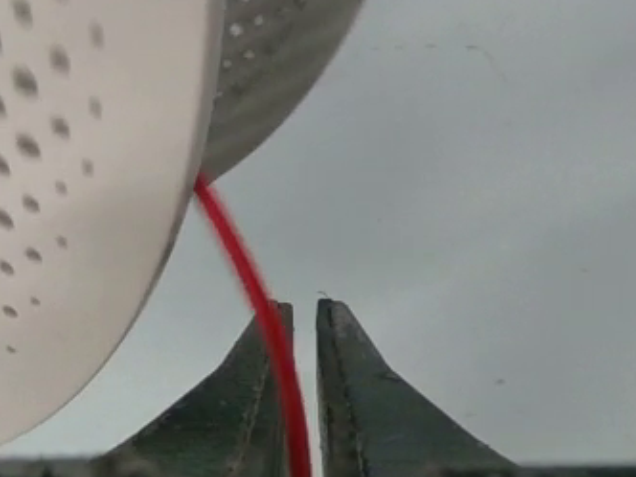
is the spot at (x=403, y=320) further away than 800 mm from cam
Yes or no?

no

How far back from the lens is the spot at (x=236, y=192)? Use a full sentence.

The image puts the spot at (x=236, y=192) at a depth of 388 mm.

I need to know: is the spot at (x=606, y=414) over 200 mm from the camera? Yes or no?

yes

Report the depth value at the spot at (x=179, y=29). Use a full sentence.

The range from the camera to the spot at (x=179, y=29) is 67 mm.

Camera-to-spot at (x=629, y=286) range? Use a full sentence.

The estimated depth of the spot at (x=629, y=286) from the camera is 328 mm.

